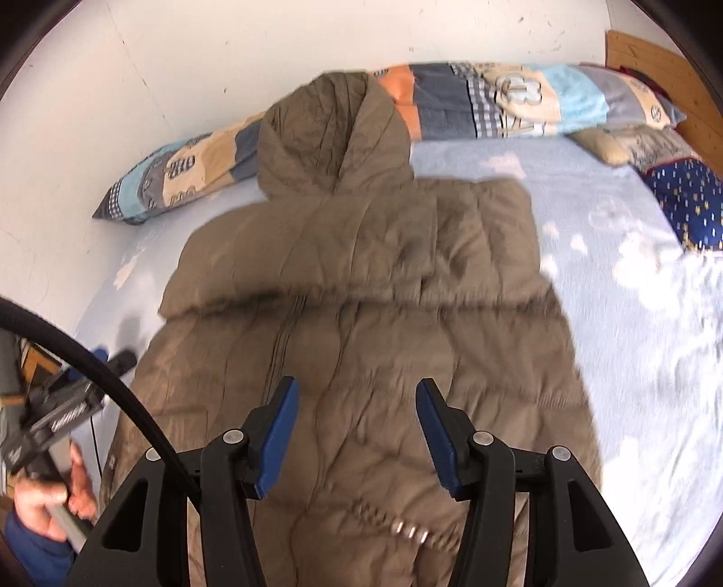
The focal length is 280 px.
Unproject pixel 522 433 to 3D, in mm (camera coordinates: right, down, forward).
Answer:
(112, 84, 152)

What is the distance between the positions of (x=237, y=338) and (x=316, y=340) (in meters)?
0.096

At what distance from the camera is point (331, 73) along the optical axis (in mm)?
360

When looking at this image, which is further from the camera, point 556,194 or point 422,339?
point 556,194

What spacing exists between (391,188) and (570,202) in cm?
28.7

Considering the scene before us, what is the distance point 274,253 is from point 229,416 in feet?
0.548

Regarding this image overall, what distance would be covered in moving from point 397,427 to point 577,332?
20.2cm

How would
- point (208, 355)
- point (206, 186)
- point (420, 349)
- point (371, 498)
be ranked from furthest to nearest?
point (206, 186) > point (208, 355) > point (420, 349) > point (371, 498)

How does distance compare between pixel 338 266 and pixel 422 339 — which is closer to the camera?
pixel 422 339

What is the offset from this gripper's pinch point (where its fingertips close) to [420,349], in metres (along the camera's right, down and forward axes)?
(0.048, -0.006, 0.083)

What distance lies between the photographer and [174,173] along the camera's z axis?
597 millimetres

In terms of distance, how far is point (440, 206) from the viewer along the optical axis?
283mm

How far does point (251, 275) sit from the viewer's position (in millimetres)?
268

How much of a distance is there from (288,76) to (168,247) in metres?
0.759

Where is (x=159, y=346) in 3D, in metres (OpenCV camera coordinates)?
(-0.268, 0.049, 0.303)

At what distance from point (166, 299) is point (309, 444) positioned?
29.6 centimetres

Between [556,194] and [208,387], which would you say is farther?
[556,194]

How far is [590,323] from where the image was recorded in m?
0.212

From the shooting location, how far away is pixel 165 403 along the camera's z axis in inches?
9.72

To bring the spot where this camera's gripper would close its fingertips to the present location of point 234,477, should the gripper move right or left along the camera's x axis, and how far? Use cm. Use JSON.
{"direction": "left", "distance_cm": 3.2}

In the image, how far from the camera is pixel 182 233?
574mm

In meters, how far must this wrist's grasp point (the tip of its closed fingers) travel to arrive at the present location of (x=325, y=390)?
0.094

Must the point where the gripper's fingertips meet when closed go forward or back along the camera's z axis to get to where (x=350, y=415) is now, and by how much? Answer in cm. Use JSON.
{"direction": "forward", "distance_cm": 6.9}

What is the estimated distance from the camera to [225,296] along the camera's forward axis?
0.285m

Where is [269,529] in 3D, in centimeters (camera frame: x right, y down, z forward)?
(-6.9, 17.1, 15.9)

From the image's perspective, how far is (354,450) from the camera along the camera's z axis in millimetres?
183

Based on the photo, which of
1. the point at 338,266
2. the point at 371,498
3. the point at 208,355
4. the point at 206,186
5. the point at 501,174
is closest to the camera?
the point at 371,498
